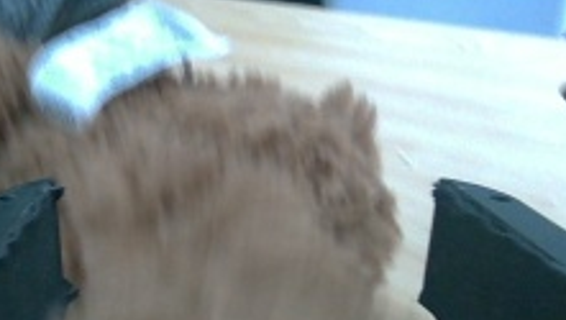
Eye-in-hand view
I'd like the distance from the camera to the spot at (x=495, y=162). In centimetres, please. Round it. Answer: about 34 cm
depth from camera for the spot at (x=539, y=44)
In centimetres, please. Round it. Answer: about 47 cm
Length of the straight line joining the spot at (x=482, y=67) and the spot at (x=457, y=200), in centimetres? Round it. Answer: about 38 cm
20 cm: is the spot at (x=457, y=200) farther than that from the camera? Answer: no
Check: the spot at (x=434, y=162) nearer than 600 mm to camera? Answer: yes
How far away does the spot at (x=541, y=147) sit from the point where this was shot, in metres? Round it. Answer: about 0.35 m
